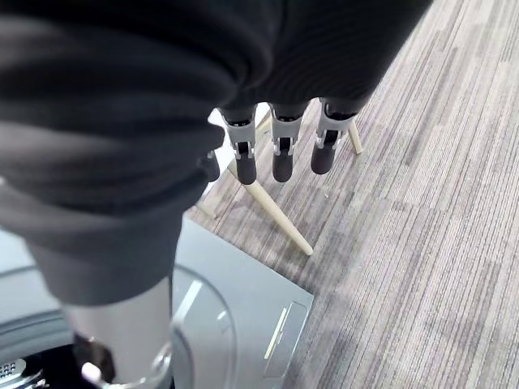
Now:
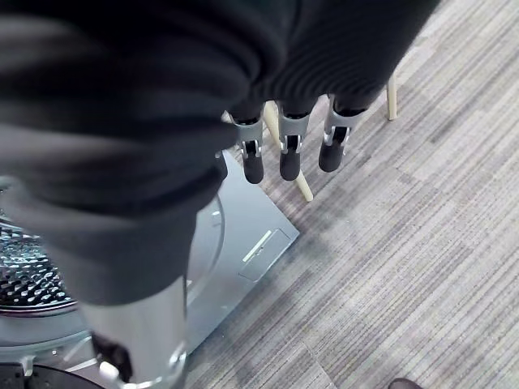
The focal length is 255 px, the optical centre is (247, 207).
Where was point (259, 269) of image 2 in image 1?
[285, 358]
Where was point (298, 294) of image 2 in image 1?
[339, 375]
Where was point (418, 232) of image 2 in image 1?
[438, 260]
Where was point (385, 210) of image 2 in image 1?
[393, 244]
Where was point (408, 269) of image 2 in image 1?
[447, 306]
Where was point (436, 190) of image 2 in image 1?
[434, 210]
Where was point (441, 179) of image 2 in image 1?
[433, 198]
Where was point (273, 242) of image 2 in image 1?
[291, 320]
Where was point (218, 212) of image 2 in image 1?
[224, 313]
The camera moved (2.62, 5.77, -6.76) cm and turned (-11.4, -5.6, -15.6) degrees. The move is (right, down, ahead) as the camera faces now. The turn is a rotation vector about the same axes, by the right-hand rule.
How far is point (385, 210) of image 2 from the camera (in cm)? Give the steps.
Same point in image 1: (393, 244)
Lens distortion: small
With the camera's turn undone = (393, 244) rotated by (11.4, 5.6, 15.6) degrees = (414, 237)
Parallax in x = 414 - 385 = 29 px
Pixels from centre = 414 - 247 = 167 px
Depth = (focal length × move right - pixels from centre × move ahead) / parallax = (255 × 2.62 - 167 × (-6.76)) / 29 = (668.1 - (-1128.92)) / 29 = 1797.02 / 29 = 62.0 cm
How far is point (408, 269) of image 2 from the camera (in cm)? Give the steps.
Same point in image 1: (447, 306)
Lens distortion: small
With the camera's turn undone = (447, 306) rotated by (11.4, 5.6, 15.6) degrees = (444, 309)
Parallax in y = 309 - 269 = 40 px
Pixels from centre = 309 - 207 = 102 px
Depth = (focal length × move down - pixels from centre × move ahead) / parallax = (255 × 5.77 - 102 × (-6.76)) / 40 = (1471.35 - (-689.52)) / 40 = 2160.87 / 40 = 54.0 cm
